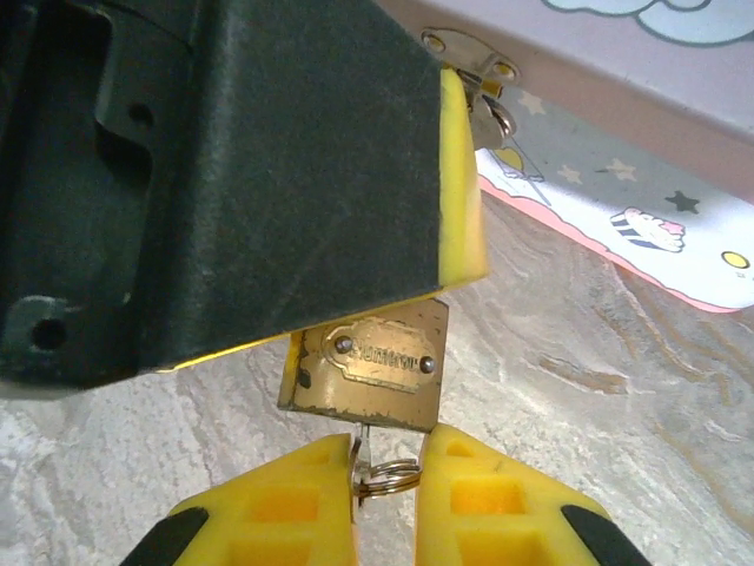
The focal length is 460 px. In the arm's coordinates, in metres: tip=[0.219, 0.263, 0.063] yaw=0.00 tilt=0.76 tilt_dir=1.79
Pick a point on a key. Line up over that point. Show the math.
Key: at (359, 452)
Going straight down, the gripper lands at: (383, 457)
Error right in the picture ≈ -0.002 m
Error up in the picture ≈ 0.001 m
Picture right, in the arm's axes = (cos(yaw), sin(yaw)) = (cos(0.00), sin(0.00)) = (1.000, 0.000)
Picture up, in the arm's axes = (-sin(yaw), cos(yaw)) = (0.000, 1.000)
Move = error right × picture right + error up × picture up = -0.002 × (1.000, 0.000) + 0.001 × (0.000, 1.000) = (-0.002, 0.001) m
Goal = tip + move = (0.219, 0.263) + (-0.002, 0.001) = (0.217, 0.264) m
Length of the move = √((-0.002)² + 0.001²) = 0.002 m
Lined up to begin with (within 0.02 m)? 0.002 < 0.02, so yes
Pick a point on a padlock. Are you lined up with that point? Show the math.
Padlock: at (366, 375)
Going straight down, the gripper lands at: (383, 457)
Error right in the picture ≈ 0.001 m
Error up in the picture ≈ 0.014 m
Picture right, in the arm's axes = (cos(yaw), sin(yaw)) = (cos(0.00), sin(0.00)) = (1.000, 0.000)
Picture up, in the arm's axes = (-sin(yaw), cos(yaw)) = (0.000, 1.000)
Move = error right × picture right + error up × picture up = 0.001 × (1.000, 0.000) + 0.014 × (0.000, 1.000) = (0.001, 0.014) m
Goal = tip + move = (0.219, 0.263) + (0.001, 0.014) = (0.220, 0.277) m
Length of the move = √(0.001² + 0.014²) = 0.014 m
Lined up (within 0.02 m)? 0.014 < 0.02, so yes
